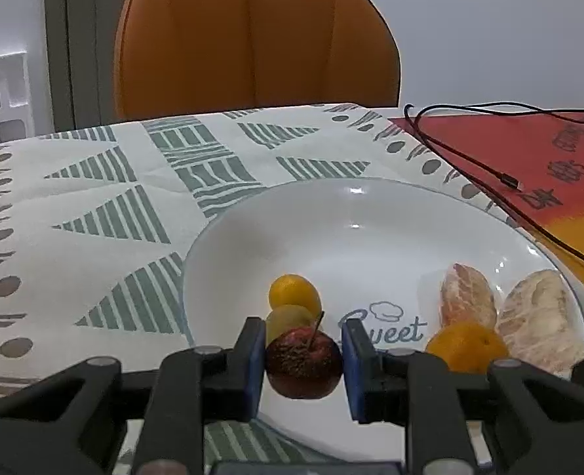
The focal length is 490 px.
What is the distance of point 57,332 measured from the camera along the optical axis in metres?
0.233

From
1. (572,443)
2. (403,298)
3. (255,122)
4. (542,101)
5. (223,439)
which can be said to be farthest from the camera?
(542,101)

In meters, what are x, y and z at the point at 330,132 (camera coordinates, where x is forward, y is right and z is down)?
(0.463, 0.037, -0.102)

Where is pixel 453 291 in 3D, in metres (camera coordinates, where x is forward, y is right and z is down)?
(0.252, 0.086, 0.030)

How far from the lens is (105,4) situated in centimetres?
137.4

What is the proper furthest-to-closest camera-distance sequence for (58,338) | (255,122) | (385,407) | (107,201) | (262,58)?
(262,58)
(255,122)
(107,201)
(58,338)
(385,407)

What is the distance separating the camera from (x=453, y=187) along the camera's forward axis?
366mm

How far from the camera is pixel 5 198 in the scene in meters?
0.325

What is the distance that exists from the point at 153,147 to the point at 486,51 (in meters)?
0.834

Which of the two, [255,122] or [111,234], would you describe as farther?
[255,122]

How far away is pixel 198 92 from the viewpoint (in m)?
0.674

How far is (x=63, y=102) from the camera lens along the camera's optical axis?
1.486 metres

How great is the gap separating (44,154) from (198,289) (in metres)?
0.258

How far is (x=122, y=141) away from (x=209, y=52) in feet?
1.042

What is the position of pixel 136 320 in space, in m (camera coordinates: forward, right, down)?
(0.246, -0.082, 0.044)

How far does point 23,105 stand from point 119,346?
59.10 inches

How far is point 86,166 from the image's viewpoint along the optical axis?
371mm

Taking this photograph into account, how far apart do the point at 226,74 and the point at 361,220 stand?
49.1cm

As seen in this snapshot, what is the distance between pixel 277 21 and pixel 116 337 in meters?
0.639

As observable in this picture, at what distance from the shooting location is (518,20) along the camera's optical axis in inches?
33.19

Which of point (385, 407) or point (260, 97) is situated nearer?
point (385, 407)

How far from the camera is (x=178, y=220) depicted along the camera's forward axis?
1.052 feet

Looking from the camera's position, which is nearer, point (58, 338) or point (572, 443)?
point (572, 443)
